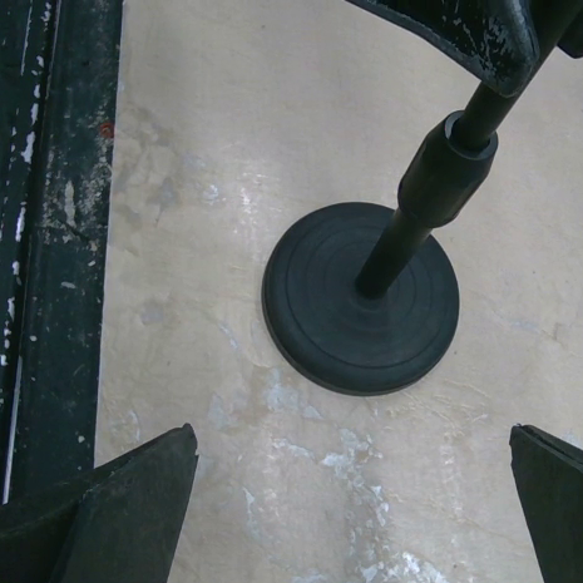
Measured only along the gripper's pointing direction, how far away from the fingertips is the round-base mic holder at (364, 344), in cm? 11.3 centimeters from the fingertips.
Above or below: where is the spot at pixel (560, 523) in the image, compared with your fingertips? The spot at pixel (560, 523) appears below the fingertips in the image.
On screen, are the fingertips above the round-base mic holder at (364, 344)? No.
